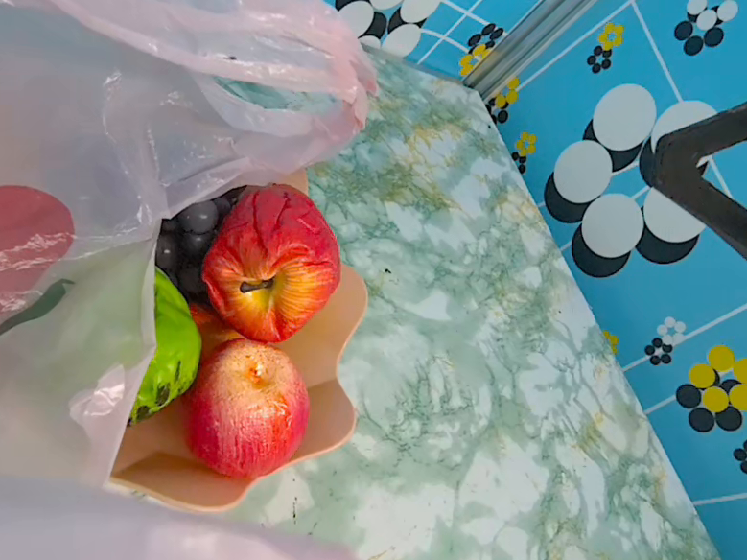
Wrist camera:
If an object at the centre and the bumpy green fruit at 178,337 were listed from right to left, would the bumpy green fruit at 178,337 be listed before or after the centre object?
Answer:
After.
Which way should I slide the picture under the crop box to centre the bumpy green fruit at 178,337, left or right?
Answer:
Right.
